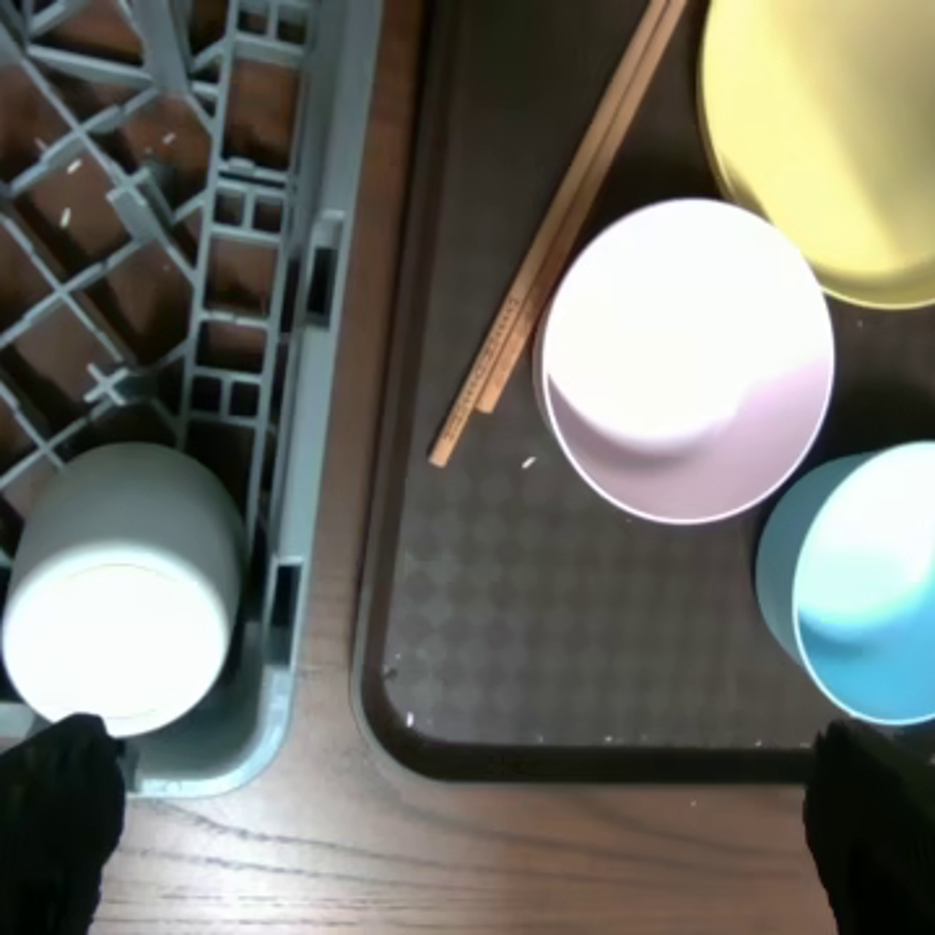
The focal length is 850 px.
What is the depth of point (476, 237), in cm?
33.3
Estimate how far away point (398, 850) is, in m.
0.358
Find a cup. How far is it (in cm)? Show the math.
Position in the image: (123, 611)
Edges: (13, 559), (238, 614)
Size in the image = sqrt((238 - 13)^2 + (614 - 559)^2) = 232 px
Actual size ≈ 6.3 cm
Distance = focal length * actual size / size in the image = 850 * 6.3 / 232 = 23.1 cm
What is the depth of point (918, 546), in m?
0.393
